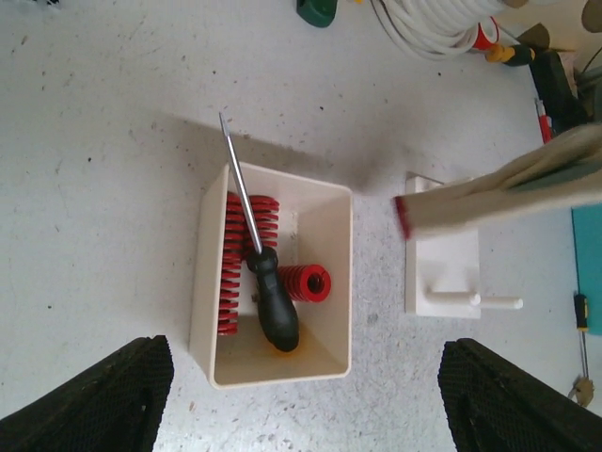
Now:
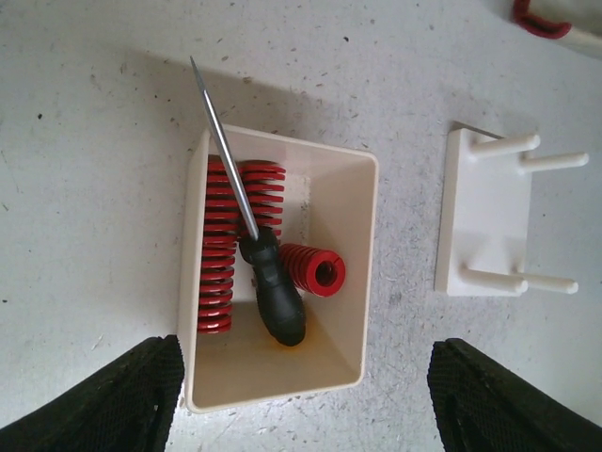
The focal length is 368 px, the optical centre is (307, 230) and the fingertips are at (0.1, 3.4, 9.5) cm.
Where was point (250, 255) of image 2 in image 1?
[255, 265]
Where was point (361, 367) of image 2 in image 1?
[349, 360]
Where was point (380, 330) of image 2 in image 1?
[361, 346]
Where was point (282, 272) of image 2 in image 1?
[280, 283]
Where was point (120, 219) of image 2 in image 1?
[146, 242]
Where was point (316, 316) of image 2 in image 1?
[307, 326]
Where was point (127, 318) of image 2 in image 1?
[147, 326]
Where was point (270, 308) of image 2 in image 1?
[269, 314]
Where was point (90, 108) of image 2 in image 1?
[127, 155]
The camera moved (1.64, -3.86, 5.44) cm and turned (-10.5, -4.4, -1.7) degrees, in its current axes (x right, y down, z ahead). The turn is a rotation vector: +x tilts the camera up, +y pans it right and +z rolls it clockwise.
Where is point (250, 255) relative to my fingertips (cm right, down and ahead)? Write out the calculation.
Same point in image 1: (255, 265)
Lens distortion: small
Without the rotation = (255, 265) rotated by (10.5, 4.4, 1.7) degrees = (284, 196)
Disparity in y = 196 - 255 = -59 px
Pixels from centre = 196 - 230 = -34 px
Depth = (focal length * move down - pixels from centre * move ahead) / disparity = (368 * (-3.86) - (-34) * 5.44) / (-59) = (-1420.48 - (-184.96)) / (-59) = -1235.52 / (-59) = 20.9 cm
Right of the camera = (x - centre x) * depth / focal length = (250 - 307) * 20.9 / 368 = -3.2 cm
Down from the camera = (y - centre y) * depth / focal length = (255 - 230) * 20.9 / 368 = 1.4 cm
Offset = (right, down, depth) - fingertips = (-3.2, 1.4, 20.9) - (0.1, 3.4, 9.5) = (-3.3, -2.0, 11.4) cm
Between the fingers? no
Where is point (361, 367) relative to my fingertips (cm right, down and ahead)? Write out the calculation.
Same point in image 1: (349, 360)
Lens distortion: small
Without the rotation = (349, 360) rotated by (10.5, 4.4, 1.7) degrees = (373, 291)
Disparity in y = 291 - 367 = -76 px
Pixels from centre = 291 - 230 = 61 px
Depth = (focal length * move down - pixels from centre * move ahead) / disparity = (368 * (-3.86) - 61 * 5.44) / (-76) = (-1420.48 - 331.84) / (-76) = -1752.32 / (-76) = 23.1 cm
Right of the camera = (x - centre x) * depth / focal length = (361 - 307) * 23.1 / 368 = 3.4 cm
Down from the camera = (y - centre y) * depth / focal length = (367 - 230) * 23.1 / 368 = 8.6 cm
Offset = (right, down, depth) - fingertips = (3.4, 8.6, 23.1) - (0.1, 3.4, 9.5) = (3.3, 5.2, 13.6) cm
Between the fingers? no
